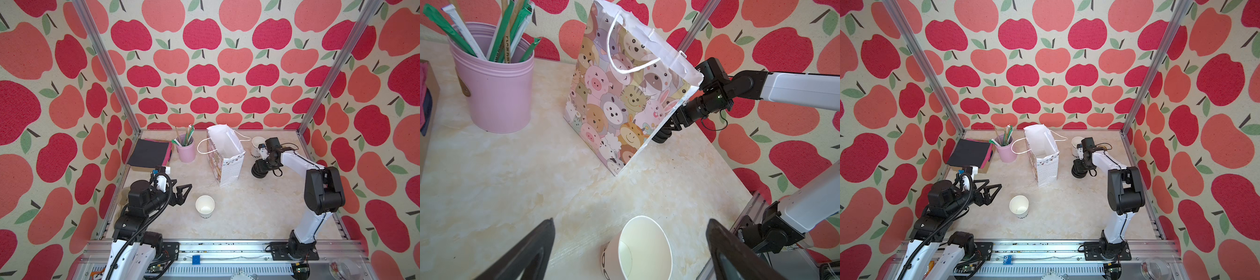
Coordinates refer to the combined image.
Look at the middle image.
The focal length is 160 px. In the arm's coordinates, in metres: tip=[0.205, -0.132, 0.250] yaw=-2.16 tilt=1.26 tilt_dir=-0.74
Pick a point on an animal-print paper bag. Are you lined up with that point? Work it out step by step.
Animal-print paper bag: at (615, 101)
Going straight down, the gripper lands at: (563, 270)
Error right in the image ≈ 0.010 m
Error up in the image ≈ 0.230 m
Image right, in the arm's axes = (cos(yaw), sin(yaw)) = (cos(-2.16), sin(-2.16)) = (-0.556, -0.831)
Image up, in the arm's axes = (-sin(yaw), cos(yaw)) = (0.831, -0.556)
Move = error right * image right + error up * image up = 0.010 * (-0.556, -0.831) + 0.230 * (0.831, -0.556) = (0.186, -0.136) m
Goal = tip + move = (0.205, -0.132) + (0.186, -0.136) = (0.391, -0.268) m
Length of the move = sqrt(0.186^2 + (-0.136)^2) = 0.230 m
Lined up (within 0.02 m)? 0.230 >= 0.02, so no
